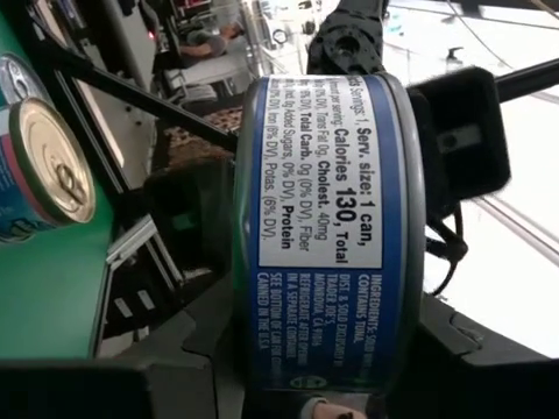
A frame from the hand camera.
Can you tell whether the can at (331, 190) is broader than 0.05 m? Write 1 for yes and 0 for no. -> 0
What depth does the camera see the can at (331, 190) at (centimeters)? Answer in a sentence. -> The can at (331, 190) appears at a camera distance of 7.1 cm.
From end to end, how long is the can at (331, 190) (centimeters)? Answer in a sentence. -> In the real world, the longest dimension of the can at (331, 190) is about 6.9 cm.
